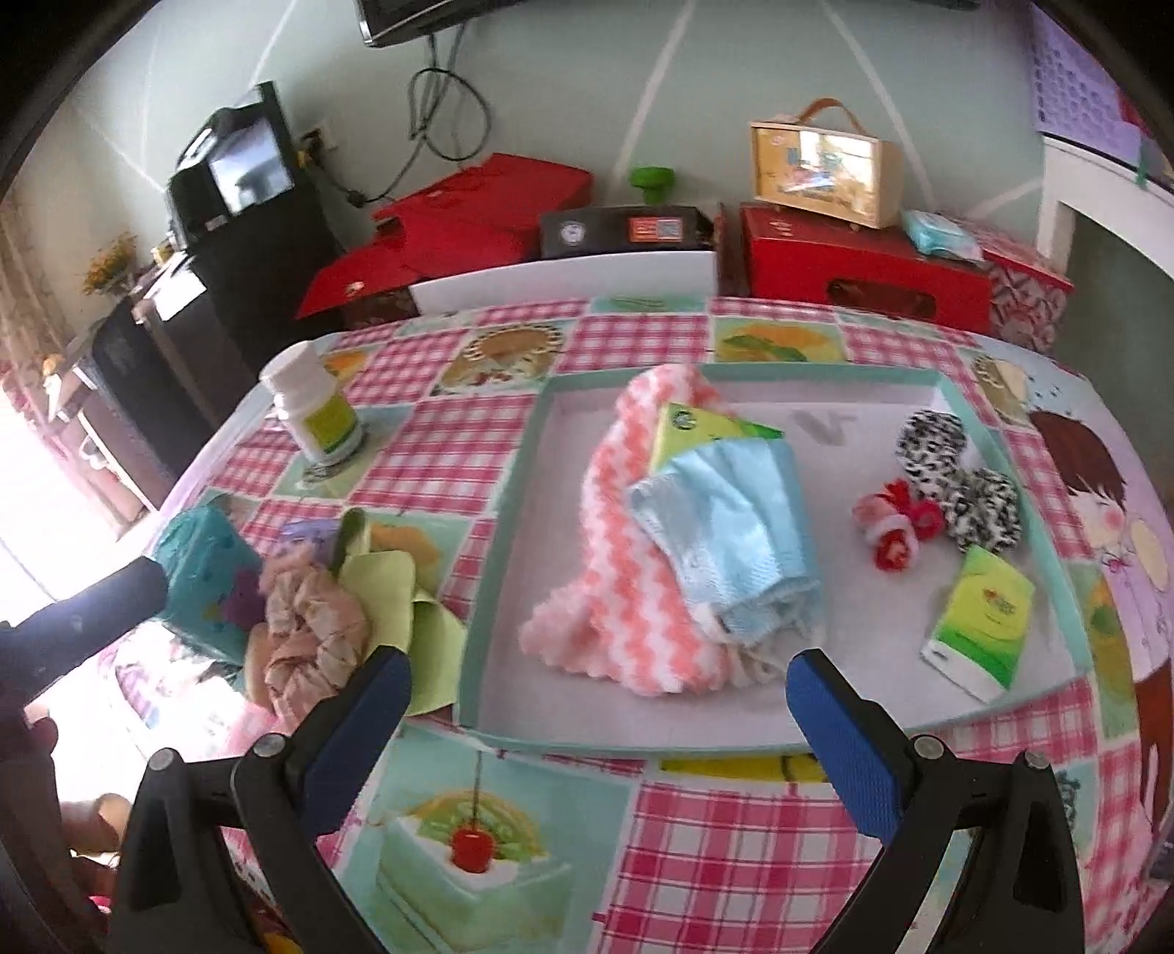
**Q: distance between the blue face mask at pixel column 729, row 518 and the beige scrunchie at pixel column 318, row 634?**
approx. 206 mm

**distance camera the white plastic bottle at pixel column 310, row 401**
approx. 298 mm

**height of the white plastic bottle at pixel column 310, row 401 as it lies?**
approx. 98 mm

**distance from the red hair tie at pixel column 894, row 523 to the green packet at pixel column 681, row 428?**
approx. 114 mm

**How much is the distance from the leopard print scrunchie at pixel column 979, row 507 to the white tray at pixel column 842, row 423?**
approx. 113 mm

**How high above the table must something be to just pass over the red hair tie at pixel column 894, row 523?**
approx. 29 mm

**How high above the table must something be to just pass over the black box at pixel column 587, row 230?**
approx. 77 mm

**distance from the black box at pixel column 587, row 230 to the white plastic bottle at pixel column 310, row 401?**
approx. 350 mm

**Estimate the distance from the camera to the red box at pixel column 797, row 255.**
approx. 419 mm

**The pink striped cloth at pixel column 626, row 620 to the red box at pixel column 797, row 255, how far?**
approx. 473 mm

